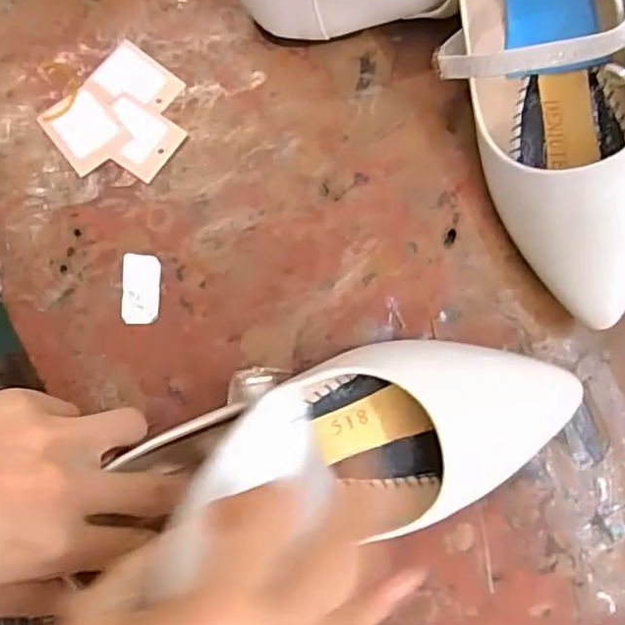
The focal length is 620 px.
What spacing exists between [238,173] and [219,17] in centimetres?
10.1

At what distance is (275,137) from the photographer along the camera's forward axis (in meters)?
0.369

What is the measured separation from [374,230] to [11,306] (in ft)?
0.686

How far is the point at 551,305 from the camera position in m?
0.356

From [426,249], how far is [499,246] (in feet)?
0.144

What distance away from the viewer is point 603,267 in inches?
12.71

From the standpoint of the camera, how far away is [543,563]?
1.088ft

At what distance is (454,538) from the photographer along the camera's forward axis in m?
0.332

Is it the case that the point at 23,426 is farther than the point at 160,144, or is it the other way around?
the point at 160,144

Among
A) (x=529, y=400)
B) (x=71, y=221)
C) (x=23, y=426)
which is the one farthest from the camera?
(x=71, y=221)

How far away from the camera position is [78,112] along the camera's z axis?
1.197 feet

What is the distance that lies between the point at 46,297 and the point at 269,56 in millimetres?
195

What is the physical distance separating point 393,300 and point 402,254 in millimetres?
28

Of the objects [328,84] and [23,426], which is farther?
[328,84]

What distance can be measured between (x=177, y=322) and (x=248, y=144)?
11.5 cm

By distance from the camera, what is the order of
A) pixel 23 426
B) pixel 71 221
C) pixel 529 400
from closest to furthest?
pixel 23 426 → pixel 529 400 → pixel 71 221

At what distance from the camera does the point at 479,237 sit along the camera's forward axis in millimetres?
360

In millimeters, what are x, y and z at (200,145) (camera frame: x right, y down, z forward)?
(-67, -101, 367)

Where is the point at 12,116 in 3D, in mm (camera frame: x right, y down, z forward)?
(-178, -118, 364)

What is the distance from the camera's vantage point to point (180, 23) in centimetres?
37.8

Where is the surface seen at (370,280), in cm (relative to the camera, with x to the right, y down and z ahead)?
(3.4, -1.9, 35.1)

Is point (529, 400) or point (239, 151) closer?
point (529, 400)

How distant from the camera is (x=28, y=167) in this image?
0.359 m
